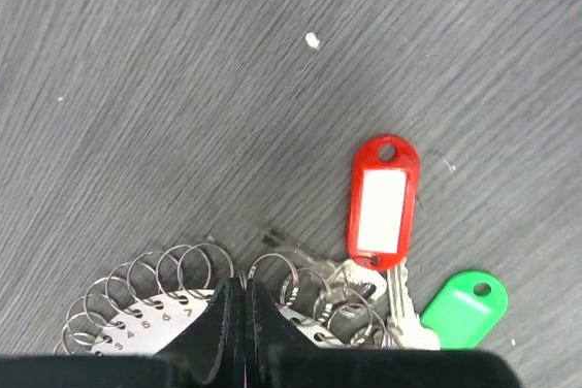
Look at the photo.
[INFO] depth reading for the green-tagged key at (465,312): 5.9 in
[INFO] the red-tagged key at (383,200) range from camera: 5.5 in
